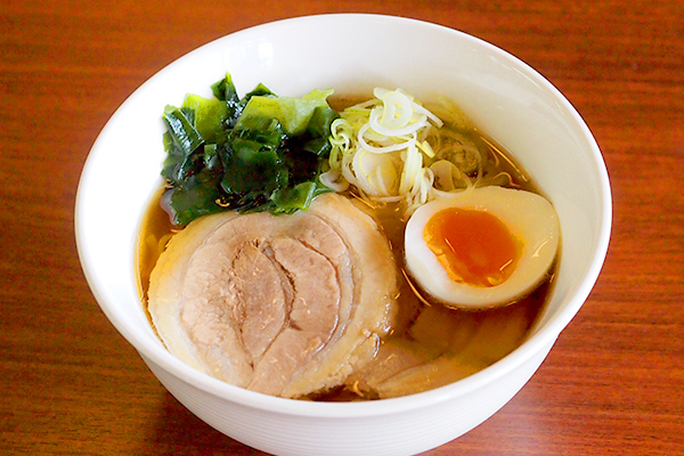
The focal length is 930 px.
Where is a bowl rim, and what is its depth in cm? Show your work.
Location: (407, 400)
Edges: (120, 327), (608, 204)
Size in the image = √((608 - 120)² + (327 - 204)²) = 503 px
Real size ≈ 15.1 cm
Depth = focal length × real size / size in the image = 930 × 15.1 / 503 = 27.9 cm
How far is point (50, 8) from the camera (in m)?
0.502
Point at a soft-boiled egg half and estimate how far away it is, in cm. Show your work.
Location: (481, 246)
Edges: (406, 260), (559, 230)
Size in the image = √((559 - 406)² + (260 - 230)²) = 156 px
Real size ≈ 6.2 cm
Depth = focal length × real size / size in the image = 930 × 6.2 / 156 = 37.0 cm
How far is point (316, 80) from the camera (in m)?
0.410
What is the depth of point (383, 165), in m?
0.395
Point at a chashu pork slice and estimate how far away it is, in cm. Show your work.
Location: (276, 296)
Edges: (148, 308), (397, 285)
Size in the image = √((397 - 148)² + (308 - 285)²) = 250 px
Real size ≈ 9.6 cm
Depth = focal length × real size / size in the image = 930 × 9.6 / 250 = 35.7 cm
